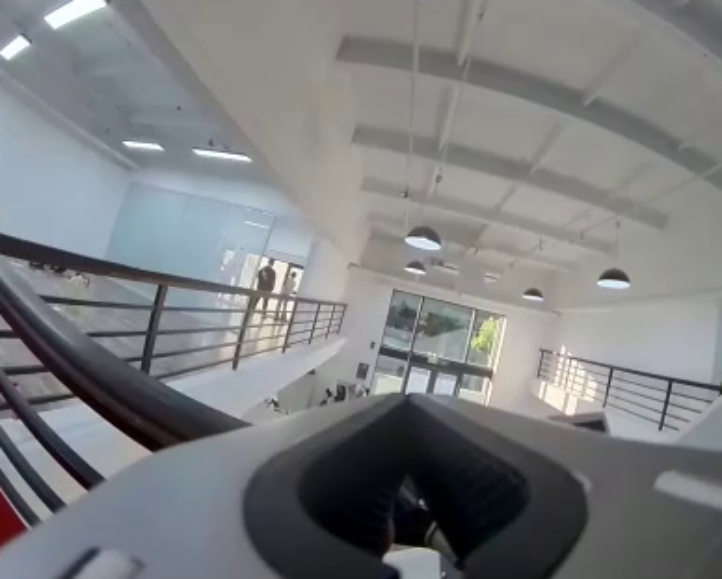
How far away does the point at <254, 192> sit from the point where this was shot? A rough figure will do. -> about 505 cm
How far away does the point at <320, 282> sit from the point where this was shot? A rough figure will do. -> about 532 cm
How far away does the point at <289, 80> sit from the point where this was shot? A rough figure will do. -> about 203 cm
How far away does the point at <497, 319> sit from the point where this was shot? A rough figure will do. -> about 669 cm
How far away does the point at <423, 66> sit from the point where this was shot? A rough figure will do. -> about 222 cm
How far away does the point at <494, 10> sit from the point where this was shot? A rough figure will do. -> about 145 cm
